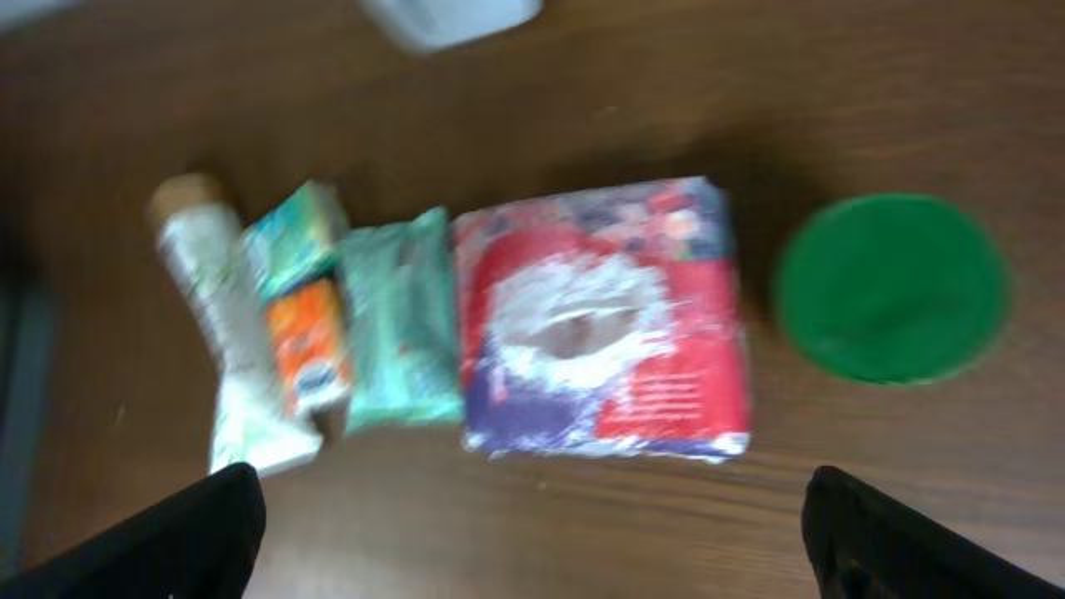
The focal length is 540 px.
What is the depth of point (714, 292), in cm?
22.9
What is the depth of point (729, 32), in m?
0.289
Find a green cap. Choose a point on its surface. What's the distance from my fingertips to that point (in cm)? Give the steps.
Where the fingertips would meet: pixel (526, 496), depth ≈ 9.5 cm
Green cap: pixel (892, 288), depth ≈ 17.8 cm
Ahead = object depth − fingertip depth = 17.8 − 9.5 = 8.3 cm
Right of the fingertips ≈ 12.1 cm
Down from the fingertips ≈ -3.8 cm
Straight-line distance = √(ahead² + right² + down²) = √(8.3² + 12.1² + (-3.8)²) = 15.2 cm
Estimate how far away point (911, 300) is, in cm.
17.6
